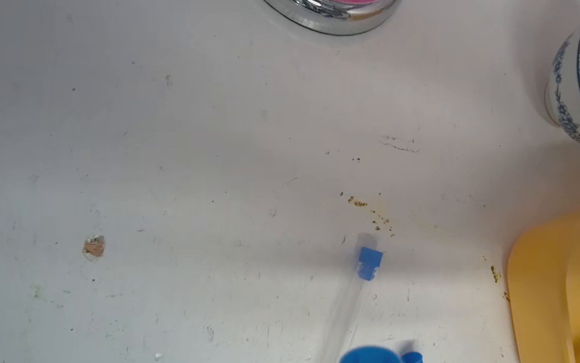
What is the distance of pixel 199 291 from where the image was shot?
0.738 ft

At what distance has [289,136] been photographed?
24.9 centimetres

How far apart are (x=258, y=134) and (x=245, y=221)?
0.181 feet

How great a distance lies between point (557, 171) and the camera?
326 millimetres

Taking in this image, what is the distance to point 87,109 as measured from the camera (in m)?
0.217

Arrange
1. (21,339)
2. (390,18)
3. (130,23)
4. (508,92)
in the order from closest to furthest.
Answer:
1. (21,339)
2. (130,23)
3. (390,18)
4. (508,92)

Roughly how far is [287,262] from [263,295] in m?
0.026

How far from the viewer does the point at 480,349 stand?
0.281m

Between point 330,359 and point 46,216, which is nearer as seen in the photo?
point 46,216

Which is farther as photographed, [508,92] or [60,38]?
[508,92]

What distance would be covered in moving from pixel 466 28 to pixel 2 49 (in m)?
0.329

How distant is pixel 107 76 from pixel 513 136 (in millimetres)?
331

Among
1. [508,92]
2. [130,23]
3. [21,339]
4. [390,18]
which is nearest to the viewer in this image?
[21,339]

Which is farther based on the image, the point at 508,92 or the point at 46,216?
the point at 508,92

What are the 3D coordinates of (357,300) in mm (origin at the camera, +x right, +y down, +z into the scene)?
(52, 83, 253)

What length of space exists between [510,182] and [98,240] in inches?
12.98

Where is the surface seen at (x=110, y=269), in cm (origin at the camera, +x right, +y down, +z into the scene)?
(-9.8, 4.7, 21.4)

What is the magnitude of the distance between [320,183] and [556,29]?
1.049 feet

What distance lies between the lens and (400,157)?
273mm

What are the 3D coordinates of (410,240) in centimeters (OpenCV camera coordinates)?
(9.9, 4.5, 26.9)

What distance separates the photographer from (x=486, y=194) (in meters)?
0.296

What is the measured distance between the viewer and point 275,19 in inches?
9.93

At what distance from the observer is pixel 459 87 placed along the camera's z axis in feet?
0.972
